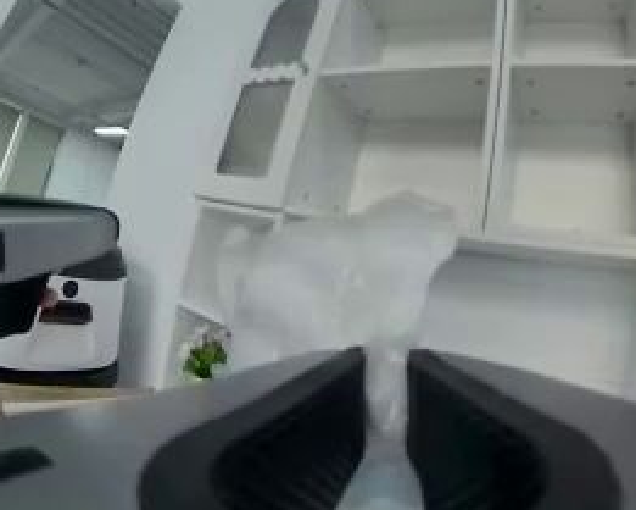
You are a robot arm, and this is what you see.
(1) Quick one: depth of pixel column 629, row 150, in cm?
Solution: 57.7 centimeters
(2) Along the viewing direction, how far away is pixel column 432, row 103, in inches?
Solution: 29.7 inches
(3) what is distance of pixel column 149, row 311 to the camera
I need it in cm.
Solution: 140.6 centimeters
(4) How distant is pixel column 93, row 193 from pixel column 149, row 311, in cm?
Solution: 523.0 centimeters
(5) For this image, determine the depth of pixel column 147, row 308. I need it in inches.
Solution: 55.9 inches
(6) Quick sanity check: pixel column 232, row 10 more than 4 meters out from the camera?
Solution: no
